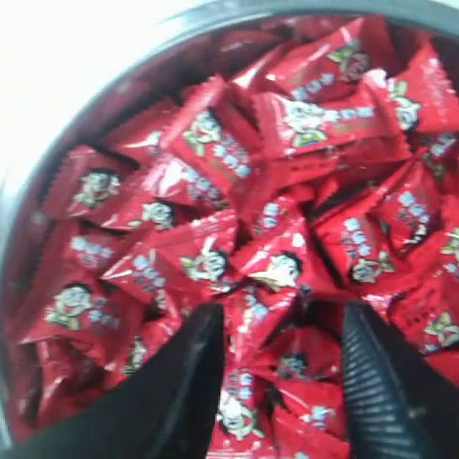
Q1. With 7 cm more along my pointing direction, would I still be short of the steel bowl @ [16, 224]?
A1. no

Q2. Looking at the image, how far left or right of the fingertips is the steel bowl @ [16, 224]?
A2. left: 9.0 cm

